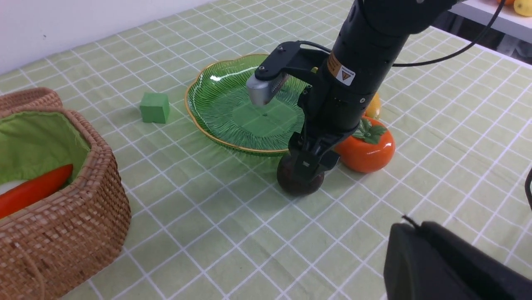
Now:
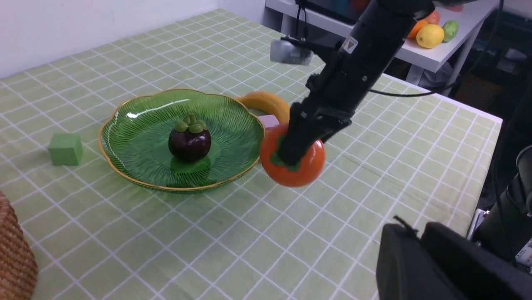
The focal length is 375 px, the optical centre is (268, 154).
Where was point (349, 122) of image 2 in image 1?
moved
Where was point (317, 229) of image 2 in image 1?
[394, 201]
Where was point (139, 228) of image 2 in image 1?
[220, 184]
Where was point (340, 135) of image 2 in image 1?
[422, 107]
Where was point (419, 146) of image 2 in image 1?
[511, 123]
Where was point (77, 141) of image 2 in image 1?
[165, 101]
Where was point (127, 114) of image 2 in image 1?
[210, 77]
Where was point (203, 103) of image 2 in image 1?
hidden
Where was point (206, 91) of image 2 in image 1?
hidden
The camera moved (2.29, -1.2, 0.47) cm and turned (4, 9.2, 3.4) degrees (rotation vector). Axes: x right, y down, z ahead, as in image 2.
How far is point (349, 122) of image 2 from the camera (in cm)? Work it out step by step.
In image 1: it moved, so can't triangulate
Estimated depth ≈ 44.6 cm
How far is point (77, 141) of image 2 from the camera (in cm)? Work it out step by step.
In image 1: (165, 101)
Lens distortion: small
Without the rotation = (165, 101) rotated by (-4, -9.2, -3.4) degrees = (95, 133)
Parallax in x = 95 − 77 = 18 px
Pixels from centre = 95 − 268 = -173 px
Depth = (focal length × move right − pixels from centre × move ahead) / parallax = (375 × 2.29 − (-173) × 0.47) / 18 = (858.75 − (-81.31)) / 18 = 940.06 / 18 = 52.2 cm
